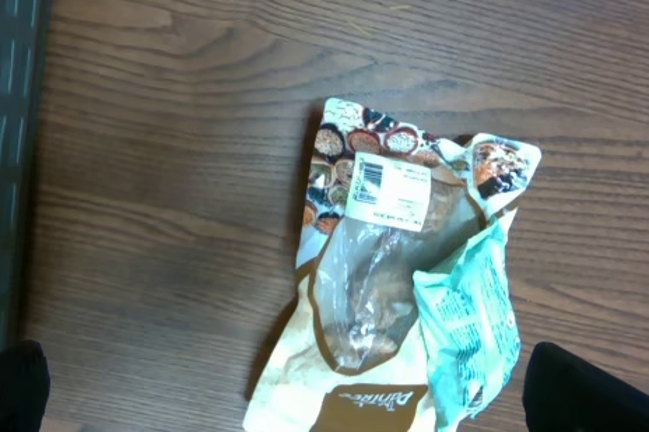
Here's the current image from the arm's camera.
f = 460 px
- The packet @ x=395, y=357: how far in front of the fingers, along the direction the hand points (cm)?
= 15.0
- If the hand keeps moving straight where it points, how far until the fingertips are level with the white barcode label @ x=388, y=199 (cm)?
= 17.8
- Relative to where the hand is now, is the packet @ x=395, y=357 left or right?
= right
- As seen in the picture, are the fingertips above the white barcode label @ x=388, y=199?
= no
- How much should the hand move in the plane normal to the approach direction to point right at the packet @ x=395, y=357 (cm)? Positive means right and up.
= (7.4, -14.4)
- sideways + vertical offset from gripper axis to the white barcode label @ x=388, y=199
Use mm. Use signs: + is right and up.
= (65, -44)
